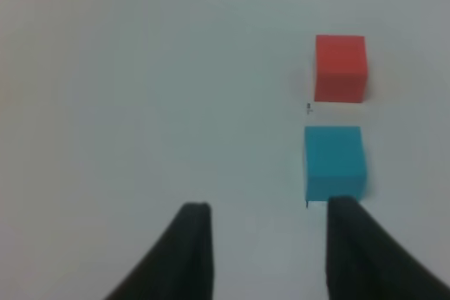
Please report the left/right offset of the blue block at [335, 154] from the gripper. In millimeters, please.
65 millimeters right.
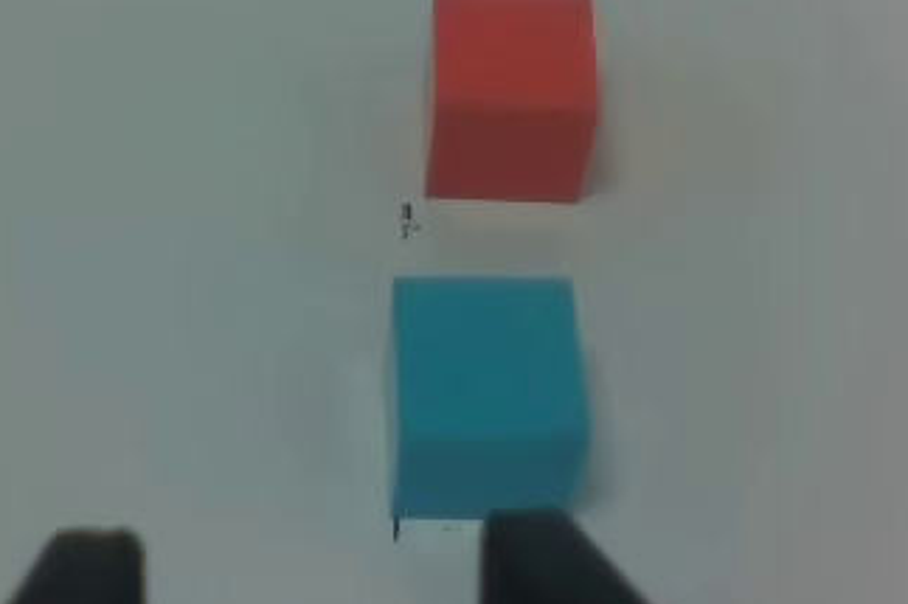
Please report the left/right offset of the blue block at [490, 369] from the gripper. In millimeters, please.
57 millimeters right.
